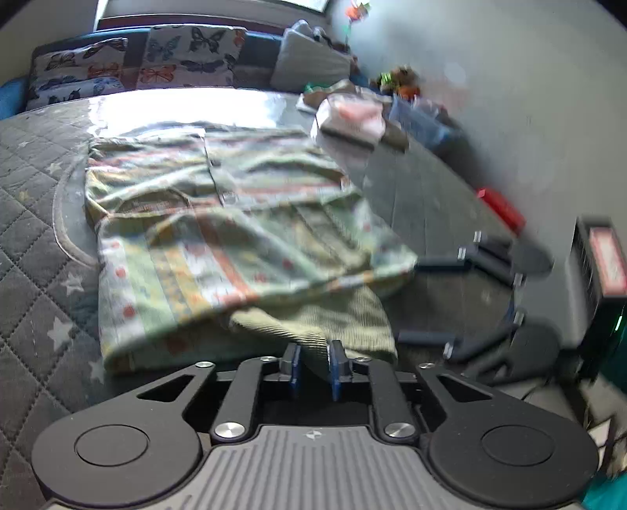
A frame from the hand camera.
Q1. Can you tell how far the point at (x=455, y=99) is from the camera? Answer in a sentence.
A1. Relative to the camera, the point at (x=455, y=99) sits at a depth of 1492 mm.

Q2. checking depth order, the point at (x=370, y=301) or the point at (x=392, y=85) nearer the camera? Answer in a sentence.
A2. Looking at the point at (x=370, y=301) and the point at (x=392, y=85), the camera sits closer to the point at (x=370, y=301).

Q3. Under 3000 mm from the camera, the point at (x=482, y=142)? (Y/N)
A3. Y

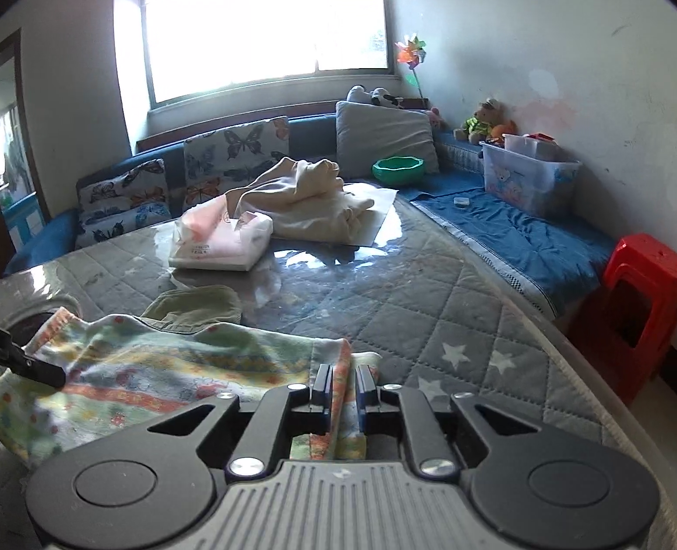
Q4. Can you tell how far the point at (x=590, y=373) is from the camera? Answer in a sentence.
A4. Relative to the camera, the point at (x=590, y=373) sits at a depth of 188 mm.

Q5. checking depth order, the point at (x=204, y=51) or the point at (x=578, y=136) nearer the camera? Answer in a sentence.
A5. Looking at the point at (x=204, y=51) and the point at (x=578, y=136), the camera sits closer to the point at (x=578, y=136).

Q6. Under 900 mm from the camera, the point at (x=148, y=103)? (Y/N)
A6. N

